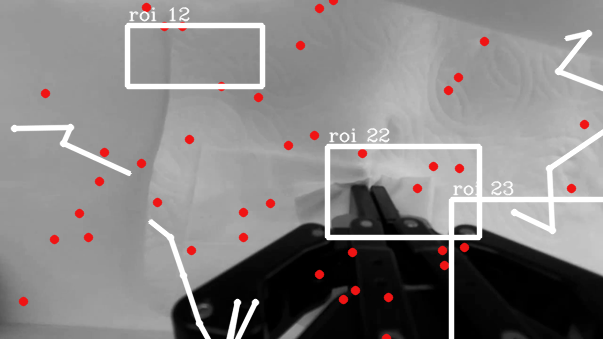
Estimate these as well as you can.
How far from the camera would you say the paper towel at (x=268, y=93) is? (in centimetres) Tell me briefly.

Its depth is about 19.1 centimetres.

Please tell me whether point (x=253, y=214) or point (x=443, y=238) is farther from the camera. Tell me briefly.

Point (x=253, y=214) sits farther back.

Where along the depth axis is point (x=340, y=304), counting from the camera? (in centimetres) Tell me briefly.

Its depth is about 9.0 centimetres.

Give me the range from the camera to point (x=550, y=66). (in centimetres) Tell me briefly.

Close to 18.8 centimetres.

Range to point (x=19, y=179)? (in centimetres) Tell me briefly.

About 20.3 centimetres.

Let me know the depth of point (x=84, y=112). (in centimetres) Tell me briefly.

The depth is 20.0 centimetres.

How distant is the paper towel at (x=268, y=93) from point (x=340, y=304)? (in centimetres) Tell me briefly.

Somewhere around 13.1 centimetres.

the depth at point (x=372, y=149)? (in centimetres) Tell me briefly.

18.7 centimetres, roughly.

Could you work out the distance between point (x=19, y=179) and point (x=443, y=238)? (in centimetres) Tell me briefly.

The distance is about 23.1 centimetres.

